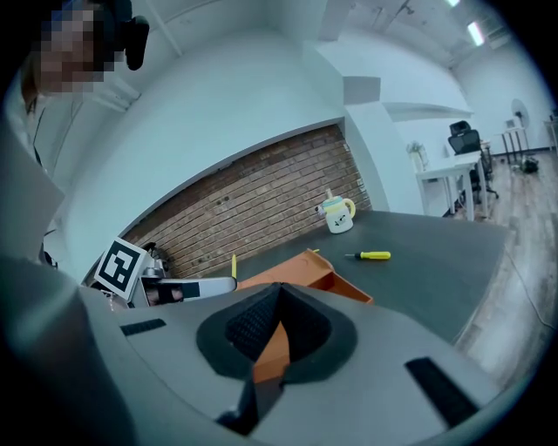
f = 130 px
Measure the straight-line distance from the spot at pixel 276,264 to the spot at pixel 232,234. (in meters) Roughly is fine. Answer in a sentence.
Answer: As the crow flies, the spot at pixel 276,264 to the spot at pixel 232,234 is 0.54m.
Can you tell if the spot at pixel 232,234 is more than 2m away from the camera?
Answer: no
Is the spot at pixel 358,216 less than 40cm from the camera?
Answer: no
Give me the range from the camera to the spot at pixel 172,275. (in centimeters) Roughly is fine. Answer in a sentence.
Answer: The distance from the camera to the spot at pixel 172,275 is 99cm.
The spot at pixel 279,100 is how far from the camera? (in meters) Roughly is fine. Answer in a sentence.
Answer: Measured from the camera, the spot at pixel 279,100 is 0.75m away.
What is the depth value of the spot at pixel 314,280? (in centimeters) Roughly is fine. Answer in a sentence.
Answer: The range from the camera to the spot at pixel 314,280 is 26cm.
